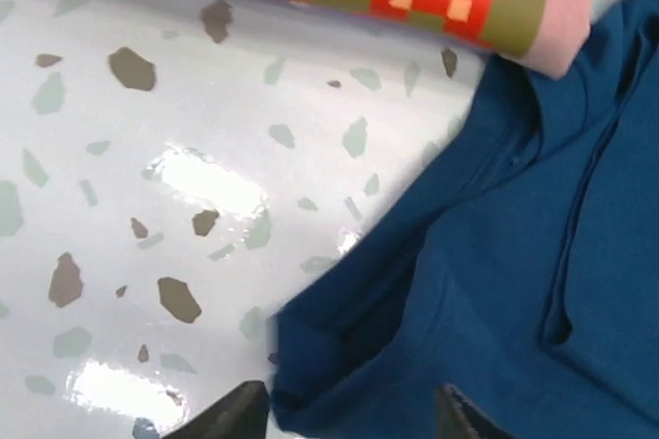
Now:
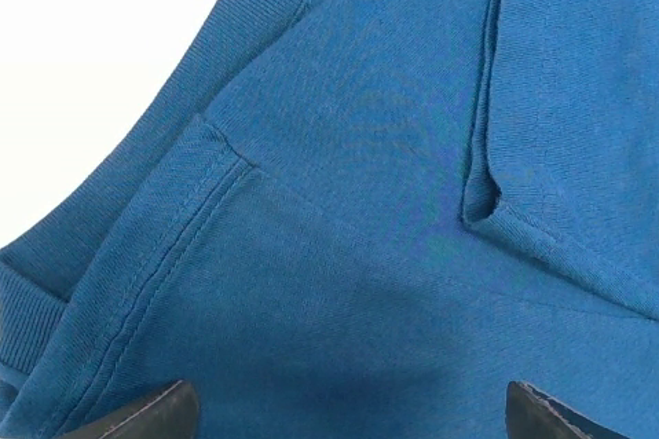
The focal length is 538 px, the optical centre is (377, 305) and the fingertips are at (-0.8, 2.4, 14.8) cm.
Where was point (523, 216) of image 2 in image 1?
[585, 346]
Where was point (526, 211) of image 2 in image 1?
[588, 343]
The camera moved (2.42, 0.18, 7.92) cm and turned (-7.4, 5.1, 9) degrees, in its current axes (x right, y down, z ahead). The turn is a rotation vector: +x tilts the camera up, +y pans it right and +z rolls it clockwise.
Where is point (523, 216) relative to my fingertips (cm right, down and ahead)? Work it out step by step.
In image 1: (585, 346)
Lens distortion: small
Without the rotation = (585, 346) rotated by (7.4, -5.1, -9) degrees = (531, 248)
Disparity in y = 248 − 216 = 32 px
Pixels from centre = 248 − 305 = -57 px
Depth = (focal length × move down − pixels from centre × move ahead) ÷ disparity = (538 × 0.18 − (-57) × 7.92) ÷ 32 = (96.84 − (-451.44)) ÷ 32 = 548.28 ÷ 32 = 17.1 cm
Right of the camera = (x − centre x) × depth ÷ focal length = (523 − 377) × 17.1 ÷ 538 = 4.6 cm
Down from the camera = (y − centre y) × depth ÷ focal length = (216 − 305) × 17.1 ÷ 538 = -2.8 cm
Offset = (right, down, depth) − fingertips = (4.6, -2.8, 17.1) − (-0.8, 2.4, 14.8) = (5.4, -5.2, 2.3) cm
Would the fingertips close on that exact spot? no
